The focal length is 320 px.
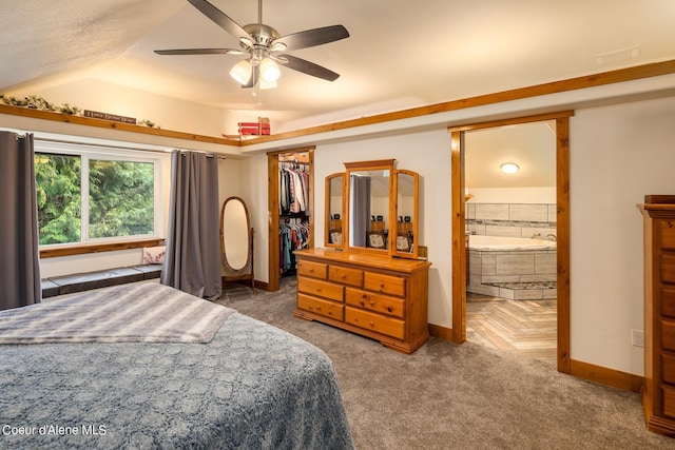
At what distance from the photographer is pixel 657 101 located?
2.17 metres

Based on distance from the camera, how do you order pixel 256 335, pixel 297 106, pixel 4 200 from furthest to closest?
pixel 297 106, pixel 4 200, pixel 256 335

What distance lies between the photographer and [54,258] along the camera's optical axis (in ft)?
12.0

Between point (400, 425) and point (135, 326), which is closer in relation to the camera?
point (135, 326)

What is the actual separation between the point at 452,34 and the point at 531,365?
2.69m

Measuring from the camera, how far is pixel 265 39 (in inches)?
73.6

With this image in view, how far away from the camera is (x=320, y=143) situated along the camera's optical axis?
3896 millimetres

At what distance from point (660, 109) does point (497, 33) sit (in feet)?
3.97

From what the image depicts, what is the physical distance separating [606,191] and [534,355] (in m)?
1.45

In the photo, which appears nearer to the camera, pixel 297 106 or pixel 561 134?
pixel 561 134

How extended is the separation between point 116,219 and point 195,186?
3.66 ft

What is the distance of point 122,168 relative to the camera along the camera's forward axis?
4.28 meters

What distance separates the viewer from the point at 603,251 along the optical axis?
2.35 metres

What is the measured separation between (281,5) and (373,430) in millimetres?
2781

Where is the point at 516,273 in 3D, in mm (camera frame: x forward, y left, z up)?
(4375, -2418, -656)

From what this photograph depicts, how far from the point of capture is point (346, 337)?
10.2 feet

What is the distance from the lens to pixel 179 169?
4.08m

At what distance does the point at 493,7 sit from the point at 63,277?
482 cm

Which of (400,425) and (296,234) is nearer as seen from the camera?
(400,425)

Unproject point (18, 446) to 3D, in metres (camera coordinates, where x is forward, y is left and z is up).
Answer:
(0.81, 0.80, -0.56)

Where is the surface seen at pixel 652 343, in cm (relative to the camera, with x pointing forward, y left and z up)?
(183, -178, -67)

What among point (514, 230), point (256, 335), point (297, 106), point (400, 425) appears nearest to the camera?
point (256, 335)

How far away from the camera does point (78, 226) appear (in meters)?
3.92
